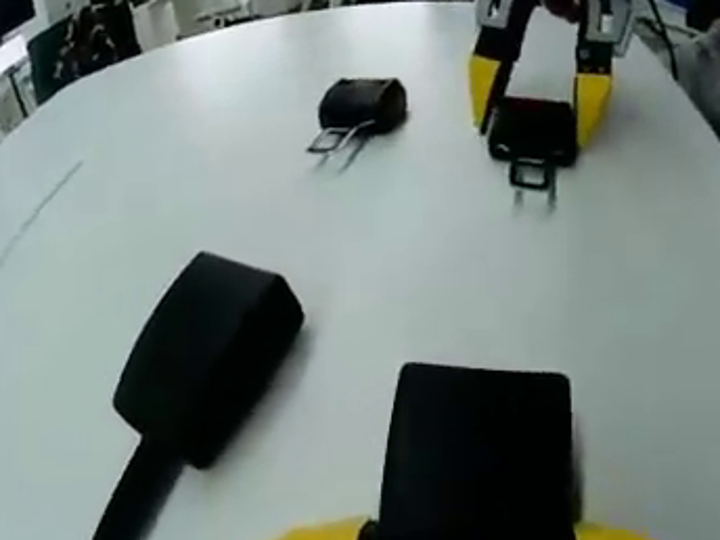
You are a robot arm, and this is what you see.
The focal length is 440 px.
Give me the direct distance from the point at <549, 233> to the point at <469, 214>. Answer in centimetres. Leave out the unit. 4
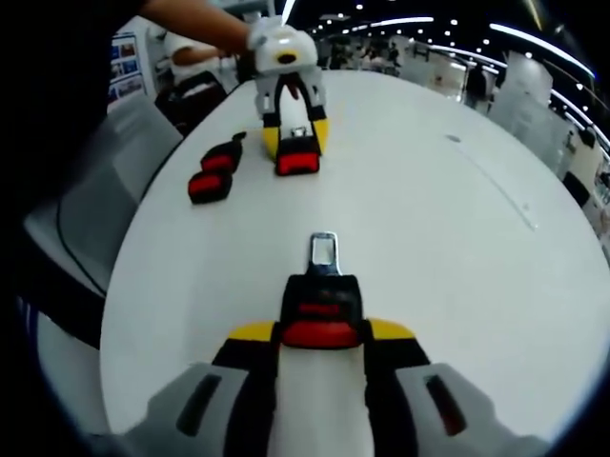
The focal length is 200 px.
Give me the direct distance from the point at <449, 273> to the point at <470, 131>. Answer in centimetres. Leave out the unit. 51
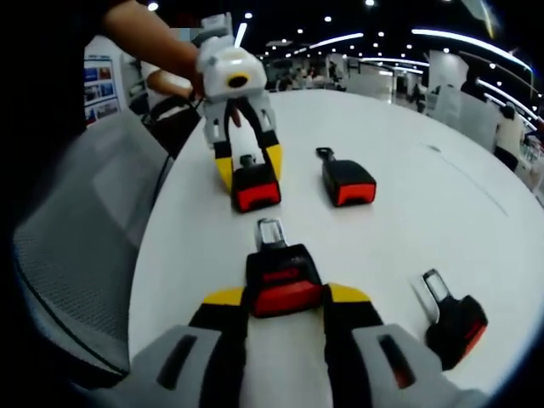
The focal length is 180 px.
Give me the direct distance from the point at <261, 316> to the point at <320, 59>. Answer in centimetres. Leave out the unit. 644
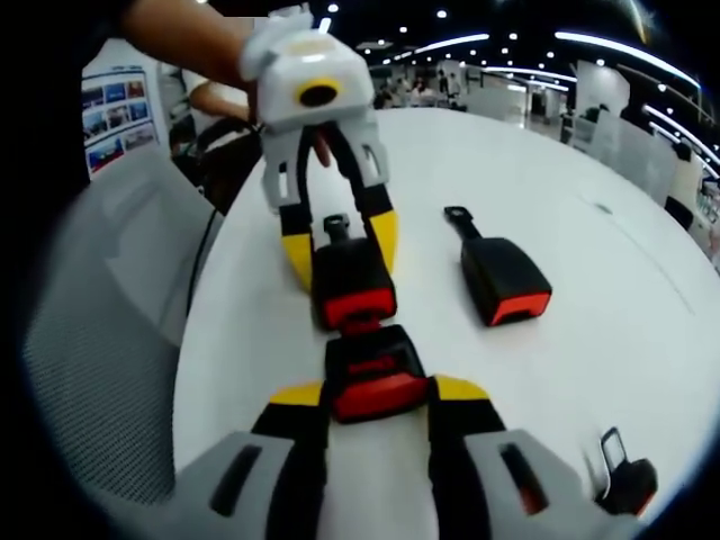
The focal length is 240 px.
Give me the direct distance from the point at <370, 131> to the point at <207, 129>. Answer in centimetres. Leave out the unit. 111
